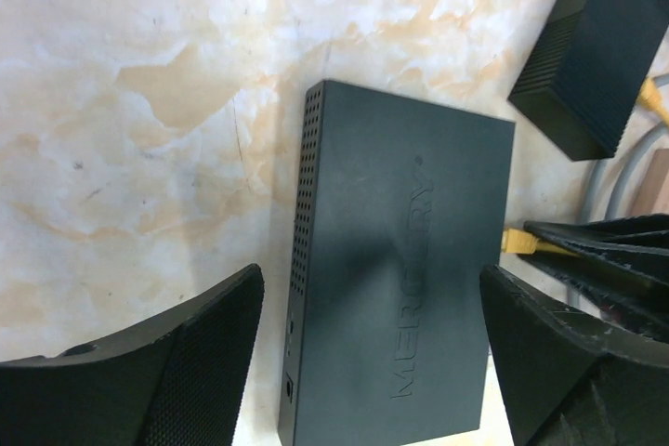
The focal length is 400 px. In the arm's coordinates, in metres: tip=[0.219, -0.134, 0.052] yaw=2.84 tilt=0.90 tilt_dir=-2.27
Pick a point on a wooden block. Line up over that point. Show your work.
Wooden block: pixel (662, 185)
Where the gripper would land: (354, 267)
Gap right in the image ≈ 0.234 m
Gap up in the image ≈ 0.038 m
Image right, in the arm's axes = (cos(yaw), sin(yaw)) = (cos(2.84), sin(2.84)) = (-0.955, 0.297)
Image up, in the arm's axes = (-sin(yaw), cos(yaw)) = (-0.297, -0.955)
Move = gap right × image right + gap up × image up = 0.234 × (-0.955, 0.297) + 0.038 × (-0.297, -0.955) = (-0.235, 0.033) m
New position = tip + move = (0.219, -0.134) + (-0.235, 0.033) = (-0.016, -0.101) m
Distance to move = √((-0.235)² + 0.033²) = 0.237 m
Lined up before moving (within 0.02 m)? 0.237 ≥ 0.02, so no
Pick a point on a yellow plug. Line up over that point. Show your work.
Yellow plug: pixel (520, 242)
Where the gripper would land: (354, 267)
Gap right in the image ≈ 0.099 m
Gap up in the image ≈ 0.006 m
Image right, in the arm's axes = (cos(yaw), sin(yaw)) = (cos(2.84), sin(2.84)) = (-0.955, 0.297)
Image up, in the arm's axes = (-sin(yaw), cos(yaw)) = (-0.297, -0.955)
Move = gap right × image right + gap up × image up = 0.099 × (-0.955, 0.297) + 0.006 × (-0.297, -0.955) = (-0.096, 0.024) m
New position = tip + move = (0.219, -0.134) + (-0.096, 0.024) = (0.123, -0.110) m
Distance to move = √((-0.096)² + 0.024²) = 0.099 m
Lined up before moving (within 0.02 m)? 0.099 ≥ 0.02, so no
